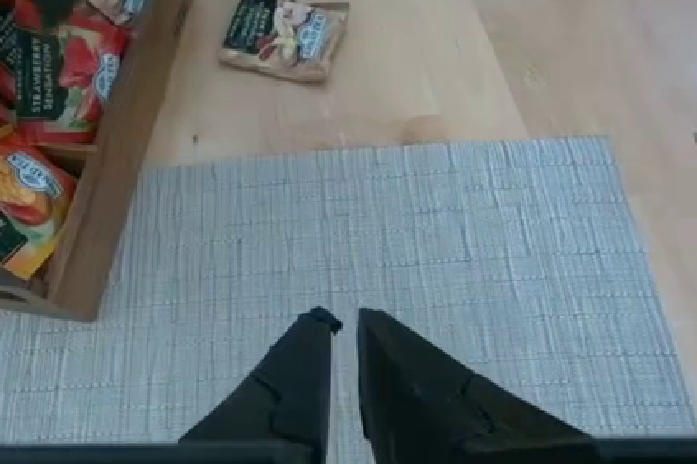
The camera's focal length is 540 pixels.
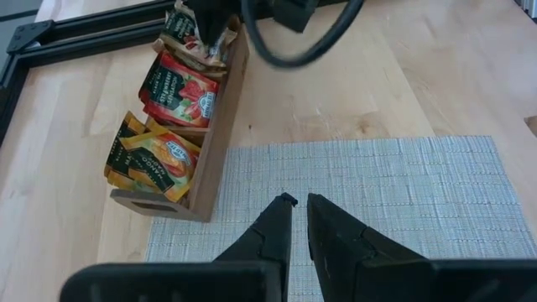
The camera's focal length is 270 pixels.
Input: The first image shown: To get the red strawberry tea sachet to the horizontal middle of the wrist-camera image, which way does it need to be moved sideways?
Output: right
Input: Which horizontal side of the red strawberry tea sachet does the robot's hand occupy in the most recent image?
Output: right
